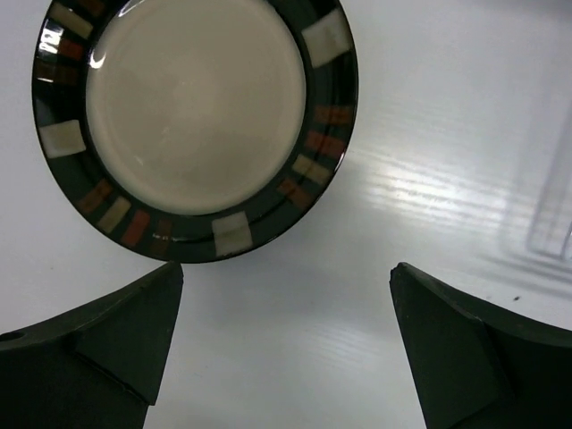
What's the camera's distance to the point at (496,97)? 8.6 inches
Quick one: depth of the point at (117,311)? 3.6 inches
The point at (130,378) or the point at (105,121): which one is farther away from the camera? The point at (105,121)
